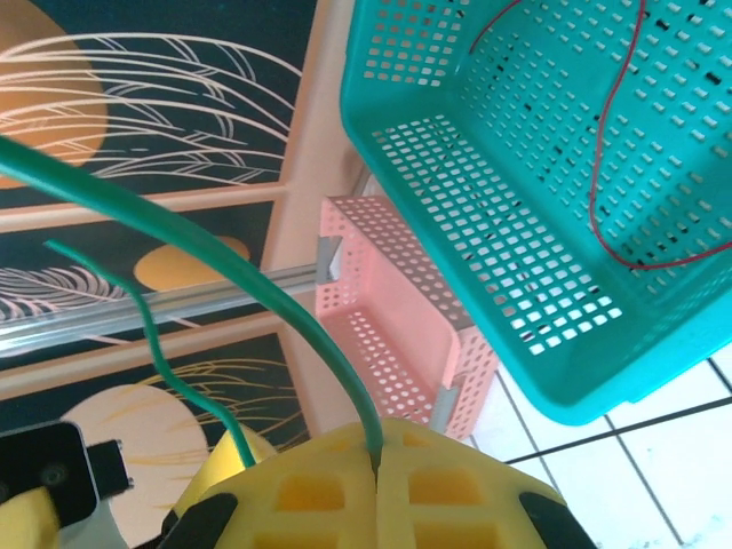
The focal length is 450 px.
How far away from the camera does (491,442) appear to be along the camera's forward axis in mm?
503

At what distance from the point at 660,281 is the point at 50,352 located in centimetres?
81.3

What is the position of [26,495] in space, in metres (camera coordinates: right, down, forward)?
(-0.127, 0.081, 0.167)

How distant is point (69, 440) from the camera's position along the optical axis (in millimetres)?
184

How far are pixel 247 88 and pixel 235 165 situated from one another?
0.12 m

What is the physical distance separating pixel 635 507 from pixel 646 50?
13.12 inches

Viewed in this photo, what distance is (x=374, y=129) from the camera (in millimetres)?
424

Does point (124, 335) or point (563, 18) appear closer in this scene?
point (563, 18)

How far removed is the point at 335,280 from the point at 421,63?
13.01 inches

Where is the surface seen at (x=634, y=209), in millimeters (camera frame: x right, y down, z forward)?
(183, -47, 305)

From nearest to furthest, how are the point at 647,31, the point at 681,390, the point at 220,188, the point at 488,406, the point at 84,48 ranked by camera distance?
1. the point at 647,31
2. the point at 681,390
3. the point at 84,48
4. the point at 488,406
5. the point at 220,188

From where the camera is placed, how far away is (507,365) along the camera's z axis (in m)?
0.30

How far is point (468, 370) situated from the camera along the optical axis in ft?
1.38

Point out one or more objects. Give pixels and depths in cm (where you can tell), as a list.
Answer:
- teal basket [503, 229]: 35.8 cm
- green cable [229, 257]

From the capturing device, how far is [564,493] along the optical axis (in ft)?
1.38

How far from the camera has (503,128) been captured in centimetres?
39.3

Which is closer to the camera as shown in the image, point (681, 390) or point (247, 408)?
point (681, 390)

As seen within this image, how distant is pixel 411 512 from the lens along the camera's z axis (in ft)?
0.19
